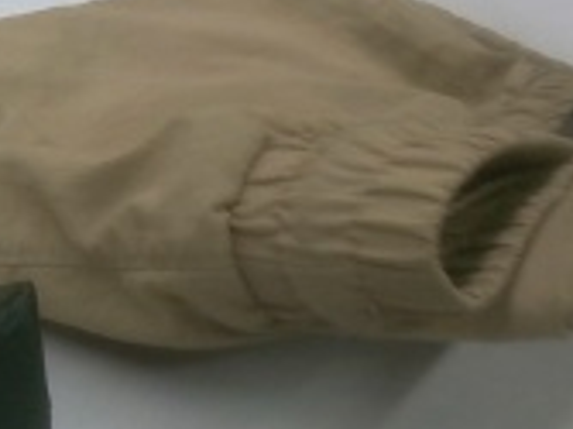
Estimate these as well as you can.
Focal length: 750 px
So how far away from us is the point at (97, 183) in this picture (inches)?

7.5 inches.

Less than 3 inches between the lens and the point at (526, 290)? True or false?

False.

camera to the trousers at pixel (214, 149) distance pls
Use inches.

7.1 inches.

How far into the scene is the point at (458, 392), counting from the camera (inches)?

7.8 inches.

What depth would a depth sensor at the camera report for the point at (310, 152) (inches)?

6.8 inches.

